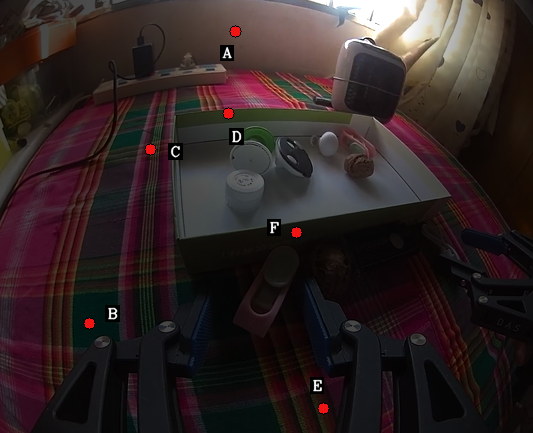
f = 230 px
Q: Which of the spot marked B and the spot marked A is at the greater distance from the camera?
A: the spot marked A
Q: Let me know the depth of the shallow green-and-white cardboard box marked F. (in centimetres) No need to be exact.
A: 12cm
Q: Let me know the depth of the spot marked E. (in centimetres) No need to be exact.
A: 8cm
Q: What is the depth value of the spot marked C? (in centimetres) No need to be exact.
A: 20cm
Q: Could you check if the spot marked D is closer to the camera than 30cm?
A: yes
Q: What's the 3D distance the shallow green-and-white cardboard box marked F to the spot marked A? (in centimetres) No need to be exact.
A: 53cm
